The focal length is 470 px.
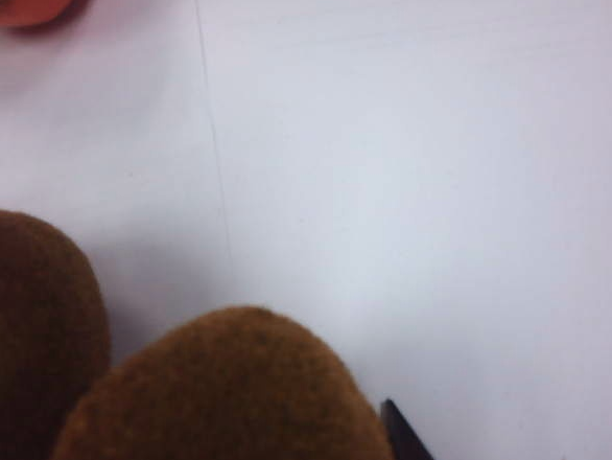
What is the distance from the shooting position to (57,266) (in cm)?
11.3

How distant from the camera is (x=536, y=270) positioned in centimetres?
13.8

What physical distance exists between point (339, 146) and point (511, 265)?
0.217 ft

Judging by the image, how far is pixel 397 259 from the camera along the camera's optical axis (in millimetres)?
145

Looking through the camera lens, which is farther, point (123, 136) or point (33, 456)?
point (123, 136)

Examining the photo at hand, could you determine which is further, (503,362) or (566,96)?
(566,96)

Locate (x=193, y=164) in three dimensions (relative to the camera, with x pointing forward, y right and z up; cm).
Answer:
(16.7, -4.0, 2.3)

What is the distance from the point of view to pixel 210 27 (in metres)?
0.192

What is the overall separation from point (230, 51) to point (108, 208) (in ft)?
0.251

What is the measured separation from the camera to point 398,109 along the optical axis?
0.166m

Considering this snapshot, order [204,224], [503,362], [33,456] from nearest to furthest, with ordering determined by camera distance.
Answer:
[33,456] < [503,362] < [204,224]

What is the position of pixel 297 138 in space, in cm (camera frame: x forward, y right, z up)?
(16.6, -0.3, 3.2)

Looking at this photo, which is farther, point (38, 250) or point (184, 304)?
point (184, 304)

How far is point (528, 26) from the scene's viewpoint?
0.567 feet

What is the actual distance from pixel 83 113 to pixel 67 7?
61 mm

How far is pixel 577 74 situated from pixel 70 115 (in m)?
0.185

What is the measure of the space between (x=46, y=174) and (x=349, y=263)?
0.379ft

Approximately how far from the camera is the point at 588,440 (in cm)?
12.0

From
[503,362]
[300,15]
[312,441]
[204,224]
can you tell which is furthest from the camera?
[300,15]

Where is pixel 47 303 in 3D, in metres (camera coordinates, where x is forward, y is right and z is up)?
(0.106, -0.057, -0.016)

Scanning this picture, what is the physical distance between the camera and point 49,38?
0.201 m

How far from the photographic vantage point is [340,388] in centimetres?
7.6

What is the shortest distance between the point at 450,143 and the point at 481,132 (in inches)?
0.44
